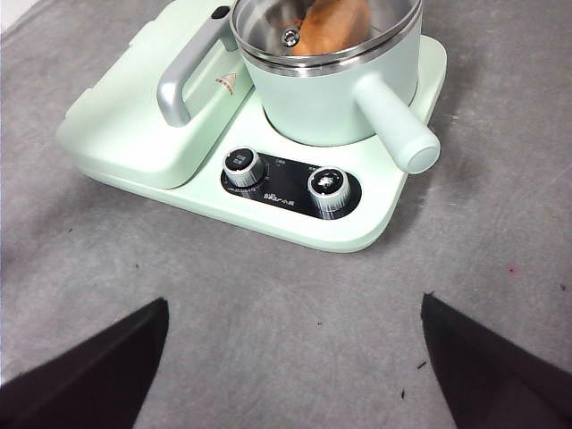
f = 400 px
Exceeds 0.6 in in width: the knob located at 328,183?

Yes

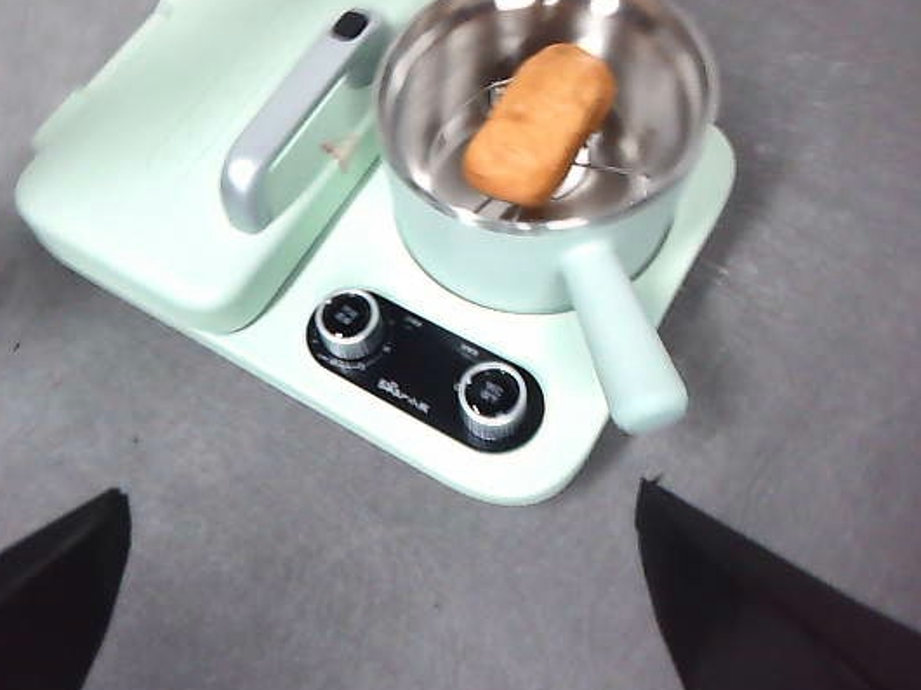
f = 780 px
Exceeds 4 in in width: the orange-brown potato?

No

